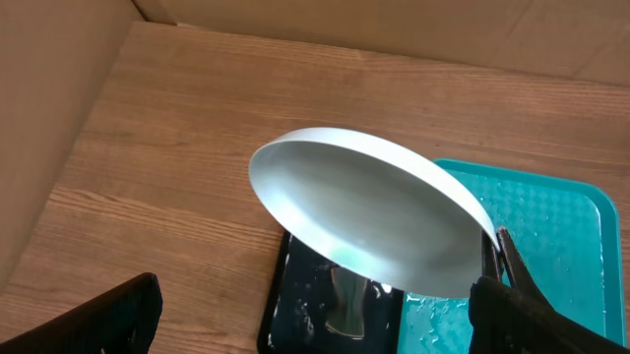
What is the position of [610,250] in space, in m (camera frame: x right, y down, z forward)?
(0.433, 0.107, 0.467)

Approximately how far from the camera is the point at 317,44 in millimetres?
626

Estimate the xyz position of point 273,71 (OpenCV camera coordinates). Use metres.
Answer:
(-0.084, -0.204, 0.612)

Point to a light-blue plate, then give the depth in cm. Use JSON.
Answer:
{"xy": [369, 216], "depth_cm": 26.1}

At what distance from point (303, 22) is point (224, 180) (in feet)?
1.07

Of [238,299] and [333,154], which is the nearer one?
[333,154]

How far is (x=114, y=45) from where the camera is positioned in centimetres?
64.5

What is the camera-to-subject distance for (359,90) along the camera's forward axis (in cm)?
58.8

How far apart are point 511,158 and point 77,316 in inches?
23.61

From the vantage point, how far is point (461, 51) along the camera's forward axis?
57.0cm

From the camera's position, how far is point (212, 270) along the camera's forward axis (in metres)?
0.50

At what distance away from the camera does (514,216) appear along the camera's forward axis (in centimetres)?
49.7

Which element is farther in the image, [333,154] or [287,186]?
[287,186]

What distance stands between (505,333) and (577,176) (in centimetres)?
57.6

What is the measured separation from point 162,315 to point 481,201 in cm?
52.7

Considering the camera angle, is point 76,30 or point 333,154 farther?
point 76,30

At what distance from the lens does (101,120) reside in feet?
1.97

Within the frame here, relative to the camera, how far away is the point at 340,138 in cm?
17.1
